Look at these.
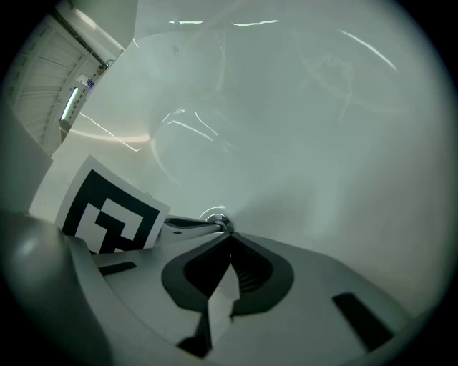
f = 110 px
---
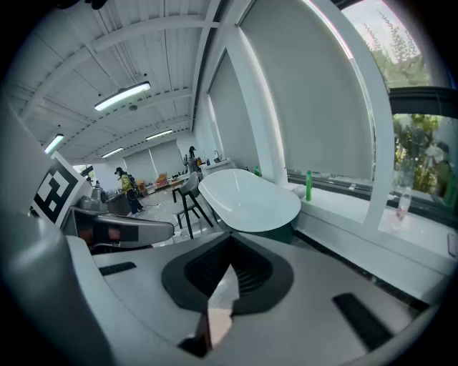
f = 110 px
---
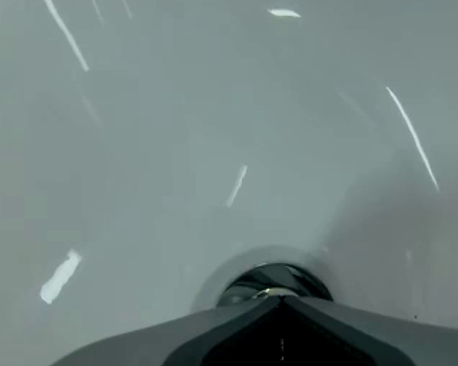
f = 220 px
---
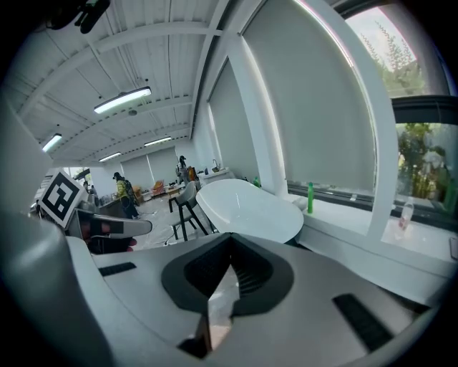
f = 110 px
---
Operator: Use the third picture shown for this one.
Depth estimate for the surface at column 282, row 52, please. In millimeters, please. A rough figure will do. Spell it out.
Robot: One hundred seventeen millimetres
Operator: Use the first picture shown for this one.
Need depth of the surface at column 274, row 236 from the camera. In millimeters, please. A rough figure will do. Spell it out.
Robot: One hundred thirty-two millimetres
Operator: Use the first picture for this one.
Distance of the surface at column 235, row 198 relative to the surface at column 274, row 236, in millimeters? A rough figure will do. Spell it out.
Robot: Eighty-two millimetres
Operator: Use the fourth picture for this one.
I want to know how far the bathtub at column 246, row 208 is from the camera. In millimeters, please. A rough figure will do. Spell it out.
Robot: One thousand three hundred seventy-seven millimetres
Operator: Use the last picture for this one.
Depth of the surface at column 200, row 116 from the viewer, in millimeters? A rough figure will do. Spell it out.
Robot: Two thousand seven hundred six millimetres
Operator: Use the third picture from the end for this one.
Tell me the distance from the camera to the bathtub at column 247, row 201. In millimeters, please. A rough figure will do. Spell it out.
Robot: One thousand four hundred thirty-three millimetres
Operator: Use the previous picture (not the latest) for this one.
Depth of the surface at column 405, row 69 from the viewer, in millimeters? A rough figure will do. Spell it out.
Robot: One hundred five millimetres
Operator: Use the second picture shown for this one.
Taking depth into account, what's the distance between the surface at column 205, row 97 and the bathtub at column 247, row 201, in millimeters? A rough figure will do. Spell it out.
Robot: Two thousand five hundred twenty-five millimetres
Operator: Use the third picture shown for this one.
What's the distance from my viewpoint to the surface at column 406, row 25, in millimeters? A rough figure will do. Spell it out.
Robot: One hundred four millimetres
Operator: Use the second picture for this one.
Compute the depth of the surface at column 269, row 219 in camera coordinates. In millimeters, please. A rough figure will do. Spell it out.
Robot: One thousand forty-five millimetres
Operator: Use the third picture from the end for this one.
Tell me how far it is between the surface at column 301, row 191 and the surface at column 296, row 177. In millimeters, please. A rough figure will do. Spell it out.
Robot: Three hundred fifty-one millimetres
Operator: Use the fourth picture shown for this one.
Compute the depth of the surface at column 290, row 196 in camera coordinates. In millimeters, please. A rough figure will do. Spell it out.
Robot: One thousand sixty-nine millimetres
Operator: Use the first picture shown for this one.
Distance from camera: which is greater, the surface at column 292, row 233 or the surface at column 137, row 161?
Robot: The surface at column 137, row 161
